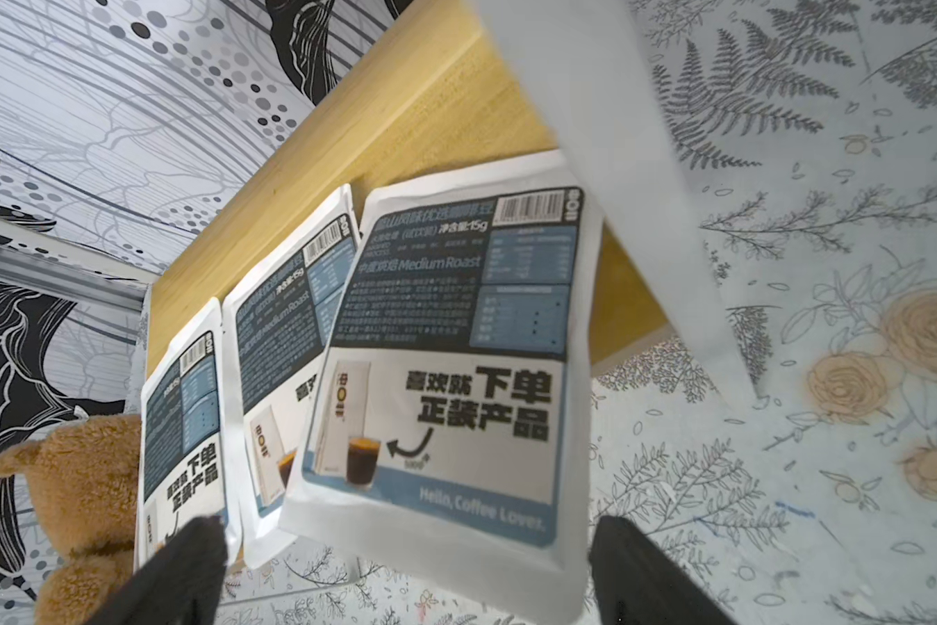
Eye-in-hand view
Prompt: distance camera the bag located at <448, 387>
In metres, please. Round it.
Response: The scene depth at the bag located at <448, 387> is 0.14m.

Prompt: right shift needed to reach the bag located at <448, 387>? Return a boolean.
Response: true

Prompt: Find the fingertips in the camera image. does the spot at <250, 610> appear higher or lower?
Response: In the camera image, the spot at <250, 610> appears lower than the fingertips.

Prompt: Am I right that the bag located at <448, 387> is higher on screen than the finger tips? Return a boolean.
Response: True.

